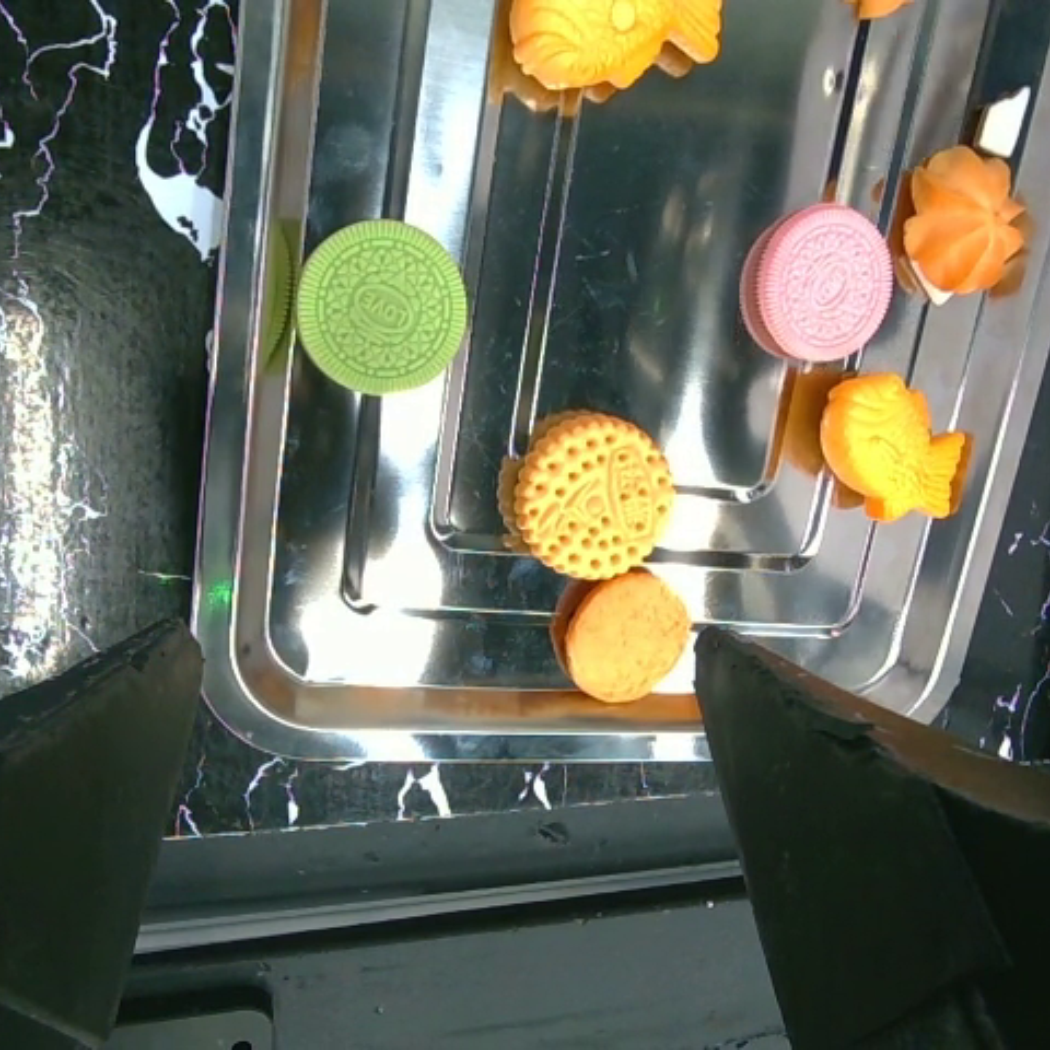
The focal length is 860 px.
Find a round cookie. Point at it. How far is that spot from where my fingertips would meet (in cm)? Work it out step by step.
Where the fingertips would meet: pixel (451, 644), depth ~ 14.9 cm
Round cookie: pixel (593, 493), depth ~ 24.2 cm
Ahead = object depth - fingertip depth = 24.2 - 14.9 = 9.3 cm
Right of the fingertips ~ 3.9 cm
Down from the fingertips ~ -3.1 cm
Total distance = sqrt(ahead**2 + right**2 + down**2) = sqrt(9.3**2 + 3.9**2 + (-3.1)**2) = 10.6 cm
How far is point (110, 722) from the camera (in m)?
0.111
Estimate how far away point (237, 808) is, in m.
0.251
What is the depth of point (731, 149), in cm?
24.2
